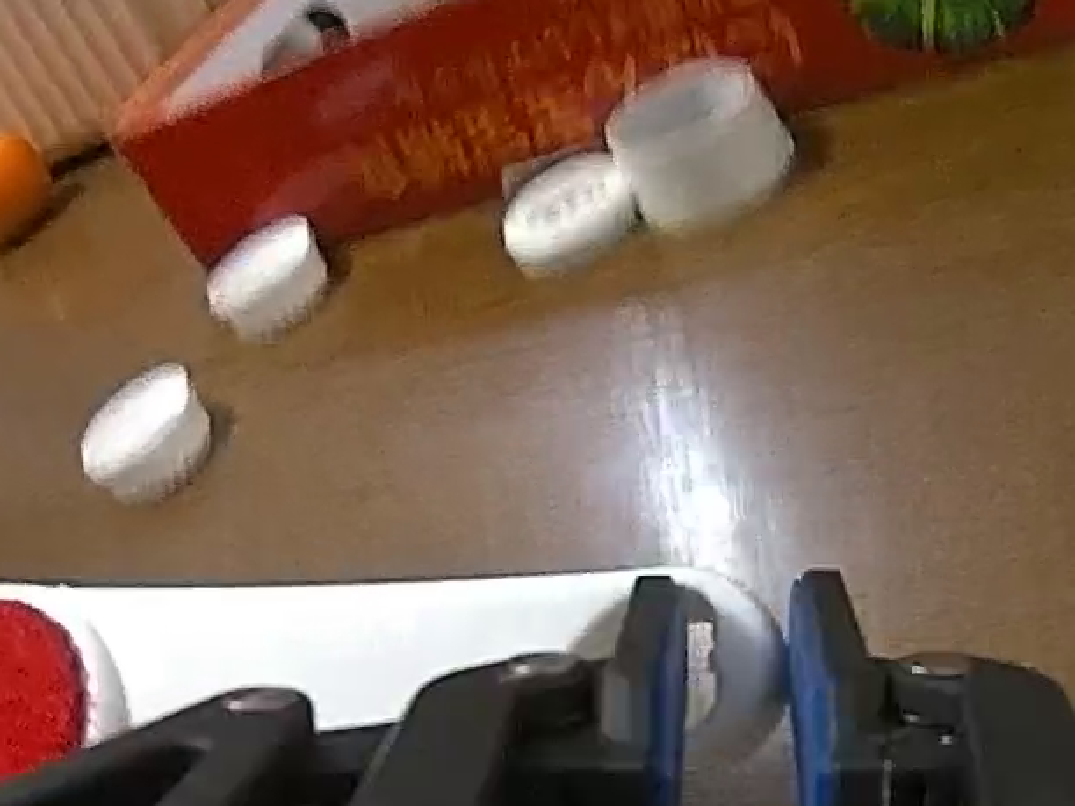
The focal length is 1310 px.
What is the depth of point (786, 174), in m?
0.355
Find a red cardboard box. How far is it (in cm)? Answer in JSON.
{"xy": [371, 88], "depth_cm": 39.0}
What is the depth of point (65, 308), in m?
0.523
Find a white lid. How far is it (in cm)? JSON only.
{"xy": [575, 208], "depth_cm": 36.7}
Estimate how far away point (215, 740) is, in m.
0.090
